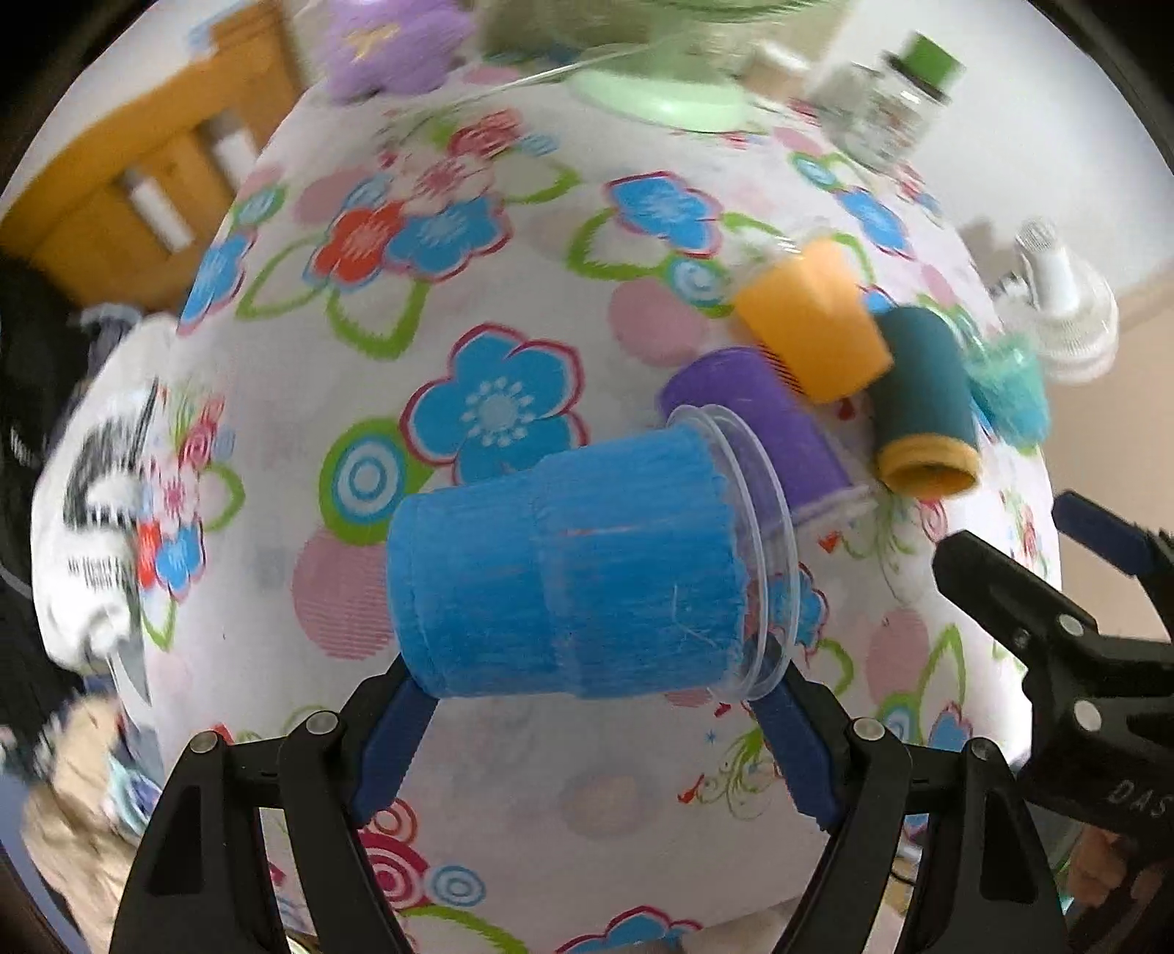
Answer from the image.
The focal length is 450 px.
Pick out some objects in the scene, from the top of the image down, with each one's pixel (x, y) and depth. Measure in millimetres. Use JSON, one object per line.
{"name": "white printed cloth", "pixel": [397, 300], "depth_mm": 203}
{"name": "orange cup", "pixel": [806, 307], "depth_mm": 176}
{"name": "purple cup", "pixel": [814, 481], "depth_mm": 140}

